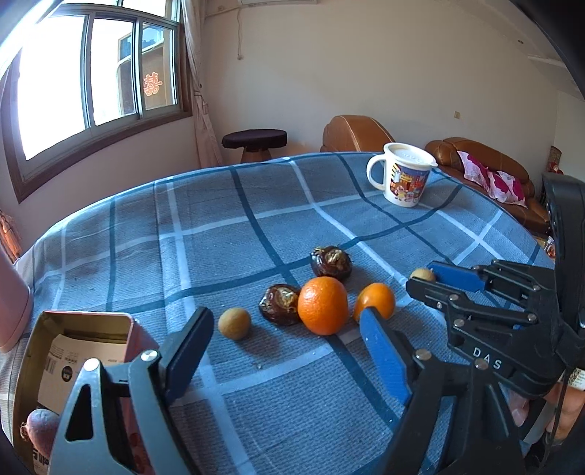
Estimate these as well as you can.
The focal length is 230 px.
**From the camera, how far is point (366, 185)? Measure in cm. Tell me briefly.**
From where the picture was taken, point (366, 185) is about 39.6 centimetres away.

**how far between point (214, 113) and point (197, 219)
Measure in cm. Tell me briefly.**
The 3D distance between point (214, 113) and point (197, 219) comes to 237.1 centimetres.

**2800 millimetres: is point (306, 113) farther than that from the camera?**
no

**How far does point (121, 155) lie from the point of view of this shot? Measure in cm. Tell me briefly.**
Point (121, 155) lies at roughly 105.3 centimetres from the camera.

